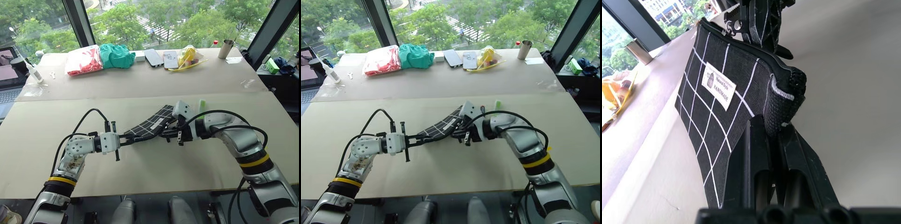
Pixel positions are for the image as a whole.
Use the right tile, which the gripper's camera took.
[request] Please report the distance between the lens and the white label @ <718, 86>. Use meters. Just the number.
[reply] 0.159
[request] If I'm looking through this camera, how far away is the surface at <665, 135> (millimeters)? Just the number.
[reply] 264
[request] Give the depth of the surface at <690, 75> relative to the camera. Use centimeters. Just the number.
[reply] 22.4
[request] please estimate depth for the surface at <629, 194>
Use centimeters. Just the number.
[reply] 21.8
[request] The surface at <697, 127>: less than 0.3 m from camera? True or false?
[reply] True.
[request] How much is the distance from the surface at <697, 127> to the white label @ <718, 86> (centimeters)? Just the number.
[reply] 6.1
